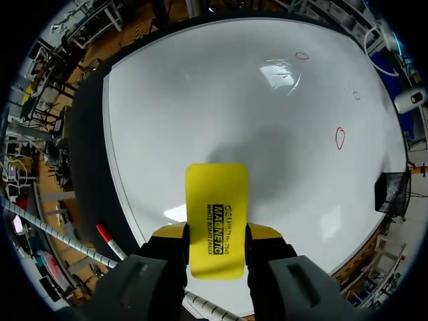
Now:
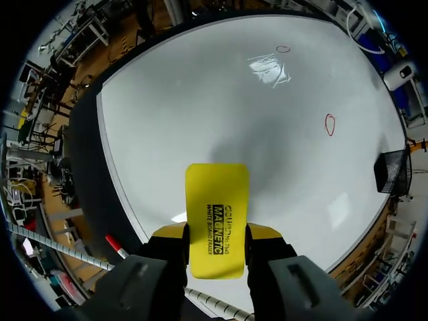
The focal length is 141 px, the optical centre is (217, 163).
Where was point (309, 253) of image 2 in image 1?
hidden
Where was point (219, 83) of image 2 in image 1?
[231, 82]
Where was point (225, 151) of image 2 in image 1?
[229, 153]
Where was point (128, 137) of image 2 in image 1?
[131, 127]
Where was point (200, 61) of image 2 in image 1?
[213, 57]
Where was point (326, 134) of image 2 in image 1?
[335, 146]
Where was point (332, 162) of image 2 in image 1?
[334, 176]
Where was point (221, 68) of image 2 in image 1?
[235, 67]
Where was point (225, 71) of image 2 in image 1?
[238, 71]
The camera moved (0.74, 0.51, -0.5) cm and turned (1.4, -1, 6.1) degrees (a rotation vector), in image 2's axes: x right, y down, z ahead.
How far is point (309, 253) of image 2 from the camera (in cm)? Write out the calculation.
Same point in image 1: hidden, so can't triangulate
Depth by eye: about 15.8 cm
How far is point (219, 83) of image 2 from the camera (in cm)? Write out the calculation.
Same point in image 1: (231, 82)
Lens distortion: too large to triangulate
Depth by eye: about 18.4 cm
